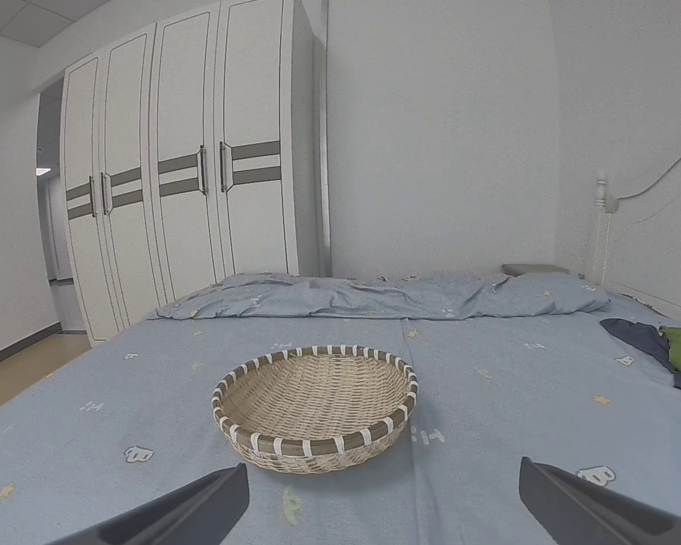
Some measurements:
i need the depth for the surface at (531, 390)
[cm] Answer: 42.5 cm
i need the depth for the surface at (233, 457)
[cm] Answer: 34.1 cm
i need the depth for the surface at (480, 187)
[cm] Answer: 176.6 cm
